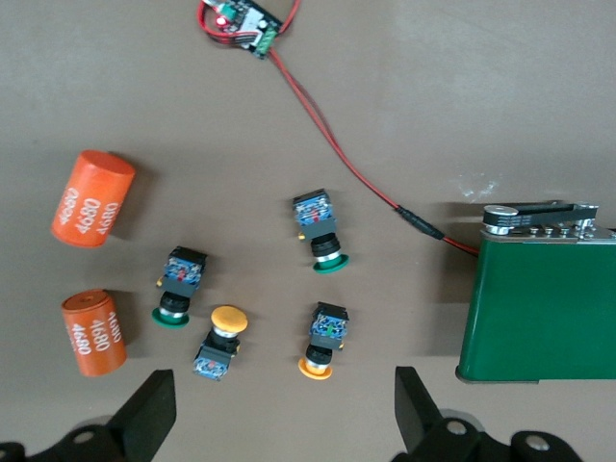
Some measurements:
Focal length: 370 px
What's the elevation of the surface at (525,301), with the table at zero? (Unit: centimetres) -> Its height is 6.8 cm.
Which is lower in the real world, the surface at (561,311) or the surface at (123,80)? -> It's the surface at (123,80).
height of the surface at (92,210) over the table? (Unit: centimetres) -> Its height is 4.2 cm.
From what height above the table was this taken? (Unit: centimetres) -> The camera is at 36.8 cm.
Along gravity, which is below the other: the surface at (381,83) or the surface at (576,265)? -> It's the surface at (381,83).
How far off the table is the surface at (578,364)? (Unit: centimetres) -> It's 7.2 cm up.
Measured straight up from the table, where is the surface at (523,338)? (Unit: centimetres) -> Its height is 7.0 cm.
